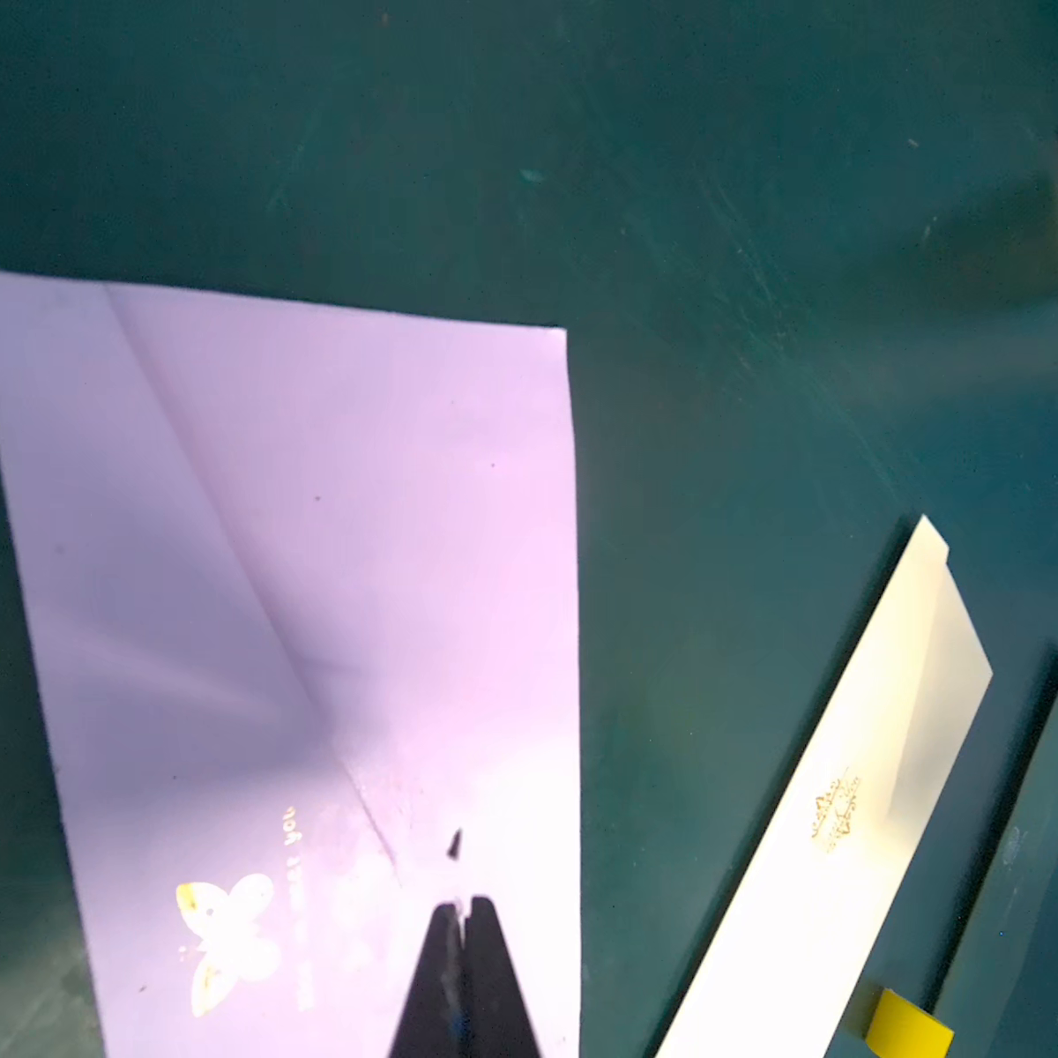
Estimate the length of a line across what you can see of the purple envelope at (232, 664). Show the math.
Real size ≈ 11.2 cm
Opposite edges: (35, 666), (578, 661)
Size in pixels = √((578 - 35)² + (666 - 661)²) = 543 px
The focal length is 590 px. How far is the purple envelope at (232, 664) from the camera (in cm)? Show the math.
Depth = focal length × real size / size in pixels = 590 × 11.2 / 543 = 12.2 cm
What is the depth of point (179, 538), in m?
0.103
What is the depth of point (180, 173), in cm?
9.7
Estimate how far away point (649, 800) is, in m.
0.172
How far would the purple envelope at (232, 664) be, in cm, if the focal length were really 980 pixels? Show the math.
Depth = focal length × real size / size in pixels = 980 × 11.2 / 543 = 20.2 cm
